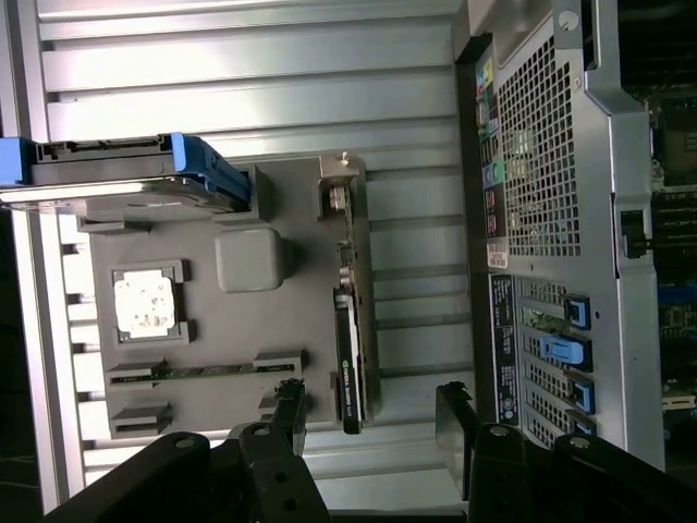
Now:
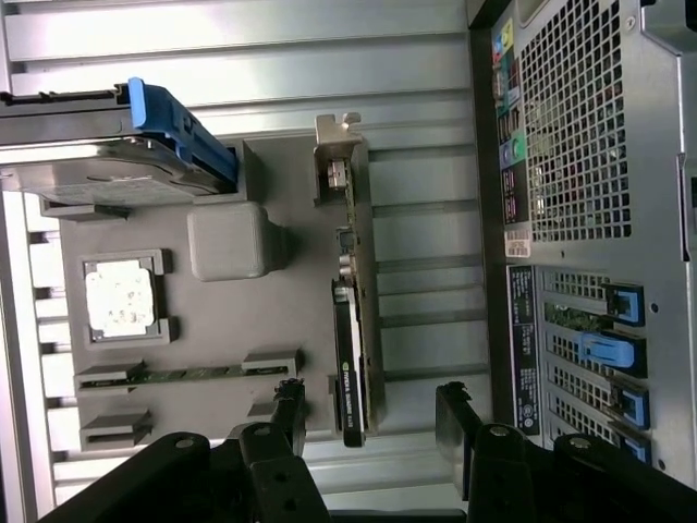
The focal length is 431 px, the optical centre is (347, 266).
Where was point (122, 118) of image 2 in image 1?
[165, 162]
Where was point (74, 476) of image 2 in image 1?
[101, 463]
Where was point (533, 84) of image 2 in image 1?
[508, 118]
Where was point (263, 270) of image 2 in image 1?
[276, 284]
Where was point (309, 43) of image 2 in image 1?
[313, 74]
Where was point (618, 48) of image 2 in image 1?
[569, 101]
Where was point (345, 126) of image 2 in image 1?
[345, 163]
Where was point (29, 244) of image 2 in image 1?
[62, 255]
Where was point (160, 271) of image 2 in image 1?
[180, 280]
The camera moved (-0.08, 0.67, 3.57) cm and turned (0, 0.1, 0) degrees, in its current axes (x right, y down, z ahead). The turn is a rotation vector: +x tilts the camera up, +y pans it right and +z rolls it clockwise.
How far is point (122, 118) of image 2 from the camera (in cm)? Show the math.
In image 1: (165, 162)
Lens distortion: small
Without the rotation = (165, 162) rotated by (0, -0.1, 0) degrees = (164, 162)
Parallax in y = 162 - 118 = 44 px
Pixels from centre = 162 - 266 = -104 px
Depth = (focal length × move down - pixels from centre × move ahead) / parallax = (431 × 0.67 - (-104) × 3.57) / 44 = (288.77 - (-371.28)) / 44 = 660.05 / 44 = 15.0 cm
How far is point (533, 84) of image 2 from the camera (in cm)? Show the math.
In image 1: (508, 118)
Lens distortion: small
Without the rotation = (508, 118) rotated by (0, -0.1, 0) degrees = (507, 118)
Parallax in y = 118 - 84 = 34 px
Pixels from centre = 118 - 266 = -148 px
Depth = (focal length × move down - pixels from centre × move ahead) / parallax = (431 × 0.67 - (-148) × 3.57) / 34 = (288.77 - (-528.36)) / 34 = 817.13 / 34 = 24.0 cm
